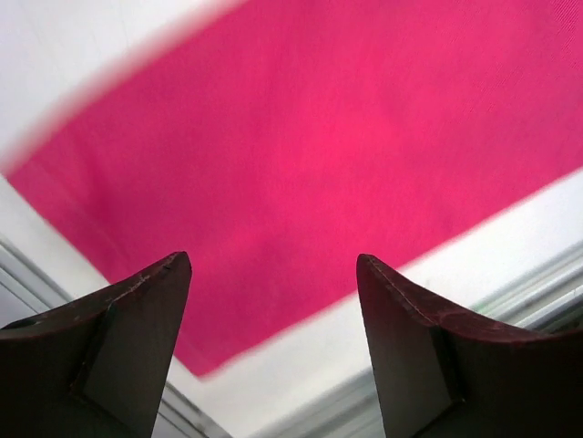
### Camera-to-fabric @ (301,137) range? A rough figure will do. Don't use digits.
twenty-two centimetres

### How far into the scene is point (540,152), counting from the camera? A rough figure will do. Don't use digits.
twenty-four centimetres

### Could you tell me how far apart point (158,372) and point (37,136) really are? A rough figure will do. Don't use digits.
sixteen centimetres

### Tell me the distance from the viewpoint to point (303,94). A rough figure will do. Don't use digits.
twenty-one centimetres

